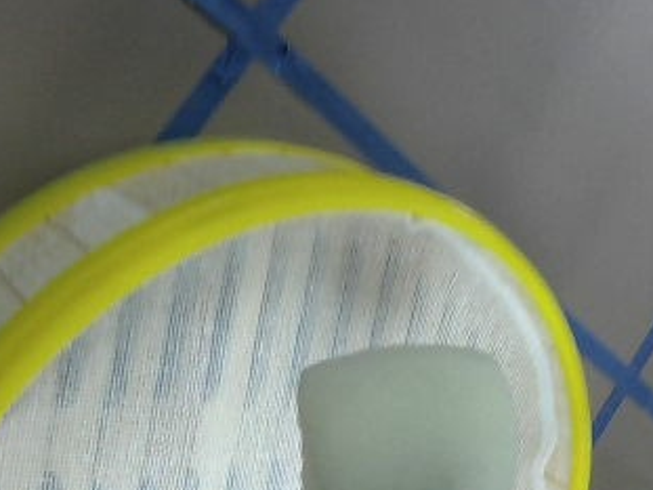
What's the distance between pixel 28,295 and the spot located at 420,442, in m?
0.10
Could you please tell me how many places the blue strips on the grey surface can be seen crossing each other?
Two places
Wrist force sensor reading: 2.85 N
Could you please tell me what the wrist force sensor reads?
The wrist force sensor reads 2.85 N.
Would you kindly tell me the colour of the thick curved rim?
Bright yellow
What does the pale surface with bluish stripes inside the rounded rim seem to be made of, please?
Woven mesh or fabric
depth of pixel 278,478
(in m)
0.30
